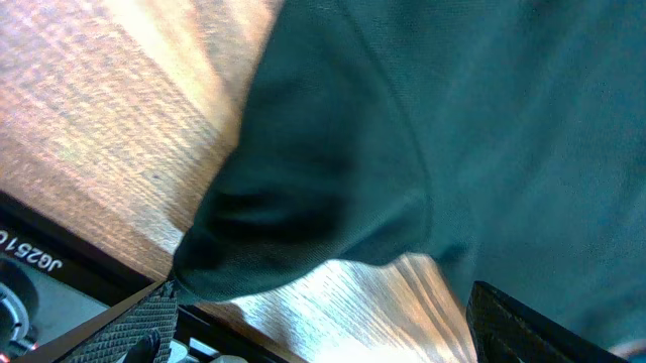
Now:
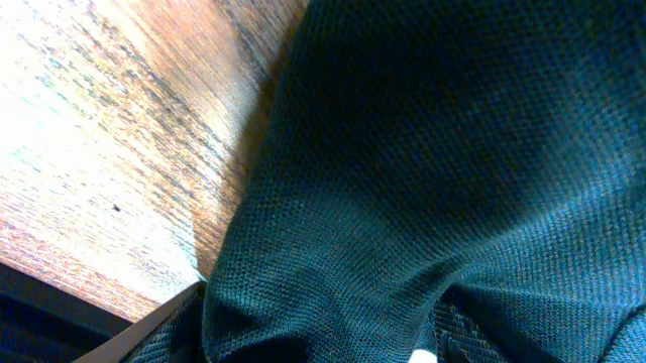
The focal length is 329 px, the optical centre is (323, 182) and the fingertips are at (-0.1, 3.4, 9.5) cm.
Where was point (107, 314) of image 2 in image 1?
[130, 269]
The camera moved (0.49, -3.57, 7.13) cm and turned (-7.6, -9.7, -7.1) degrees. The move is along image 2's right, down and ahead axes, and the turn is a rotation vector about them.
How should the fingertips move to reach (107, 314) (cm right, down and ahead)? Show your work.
In image 1: (130, 269)
Lens distortion: small
Without the rotation = (130, 269) rotated by (7.6, 9.7, 7.1) degrees = (196, 200)
Disparity in y = 200 - 314 = -114 px
Pixels from centre = 200 - 182 = 18 px
Depth = (focal length × move down - pixels from centre × move ahead) / disparity = (329 × (-3.57) - 18 × 7.13) / (-114) = (-1174.53 - 128.34) / (-114) = -1302.87 / (-114) = 11.4 cm
Right of the camera ≈ -7.6 cm
Down from the camera ≈ 4.7 cm
From the fingertips = (right, down, depth) - fingertips = (-7.6, 4.7, 11.4) - (-0.1, 3.4, 9.5) = (-7.5, 1.3, 1.9) cm
Would closing now pinch that exact spot? no
